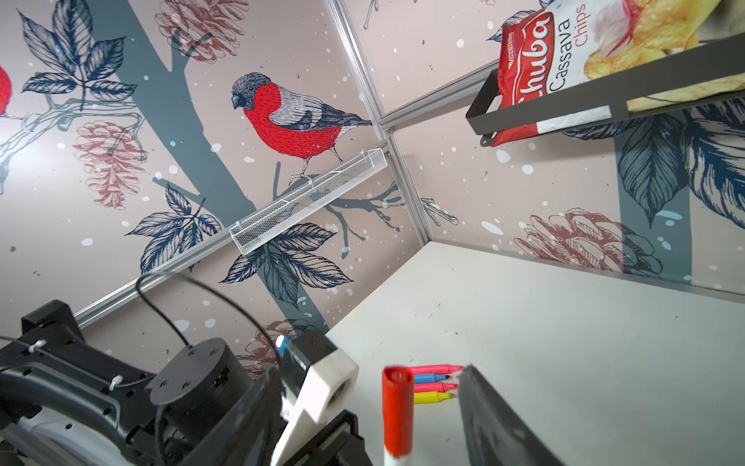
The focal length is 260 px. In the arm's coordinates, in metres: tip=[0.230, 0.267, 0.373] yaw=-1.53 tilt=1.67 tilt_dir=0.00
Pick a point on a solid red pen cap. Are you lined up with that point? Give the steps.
Solid red pen cap: at (398, 412)
Going straight down, the gripper lands: below the picture
Offset right in the picture ≈ -0.004 m
Offset up in the picture ≈ 0.023 m
Picture right, in the arm's axes = (cos(yaw), sin(yaw)) = (cos(-1.53), sin(-1.53)) = (0.041, -0.999)
Picture up, in the arm's axes = (-sin(yaw), cos(yaw)) = (0.999, 0.041)
Move = offset right * picture right + offset up * picture up = -0.004 * (0.041, -0.999) + 0.023 * (0.999, 0.041) = (0.023, 0.005) m
New position = tip + move = (0.230, 0.267) + (0.023, 0.005) = (0.253, 0.272) m
Distance to move = sqrt(0.023^2 + 0.005^2) = 0.024 m
Lined up (within 0.02 m)? 0.024 >= 0.02, so no
